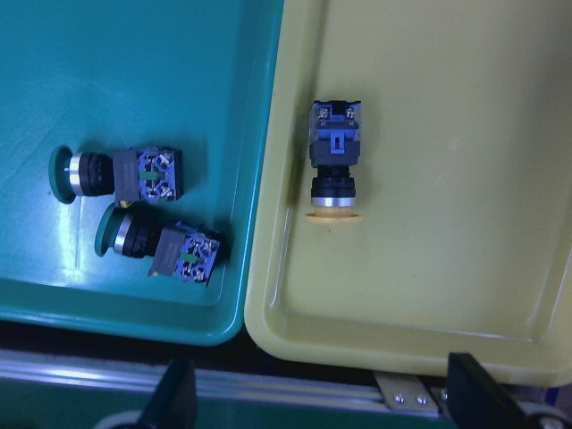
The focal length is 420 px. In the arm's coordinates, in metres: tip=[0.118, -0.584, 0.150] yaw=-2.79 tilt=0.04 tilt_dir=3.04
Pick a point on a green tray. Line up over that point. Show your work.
Green tray: pixel (105, 76)
Spot straight below the gripper: (296, 267)
Gap right in the picture ≈ -0.123 m
Gap up in the picture ≈ 0.137 m
Picture right, in the arm's axes = (cos(yaw), sin(yaw)) = (cos(-2.79), sin(-2.79)) = (-0.939, -0.344)
Picture up, in the arm's axes = (-sin(yaw), cos(yaw)) = (0.344, -0.939)
Move = gap right · picture right + gap up · picture up = -0.123 · (-0.939, -0.344) + 0.137 · (0.344, -0.939) = (0.163, -0.086) m
New position = tip + move = (0.118, -0.584) + (0.163, -0.086) = (0.281, -0.670) m
Length of the move = √(0.163² + (-0.086)²) = 0.184 m
Already lined up (within 0.02 m)? 0.184 ≥ 0.02, so no
